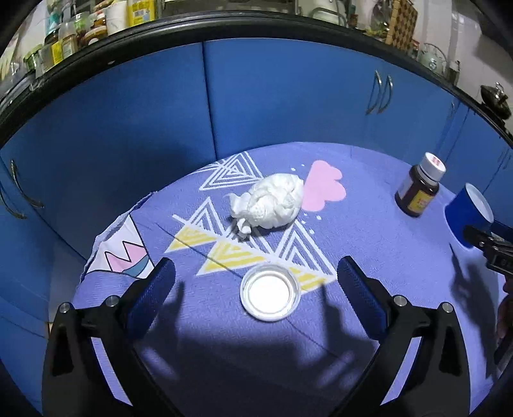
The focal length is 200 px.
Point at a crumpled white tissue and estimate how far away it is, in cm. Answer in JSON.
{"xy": [273, 205], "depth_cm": 15.0}
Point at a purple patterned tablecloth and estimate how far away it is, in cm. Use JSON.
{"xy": [368, 256], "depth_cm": 14.9}
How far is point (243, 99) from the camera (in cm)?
25.0
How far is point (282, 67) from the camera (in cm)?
23.2
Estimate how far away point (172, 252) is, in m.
0.15
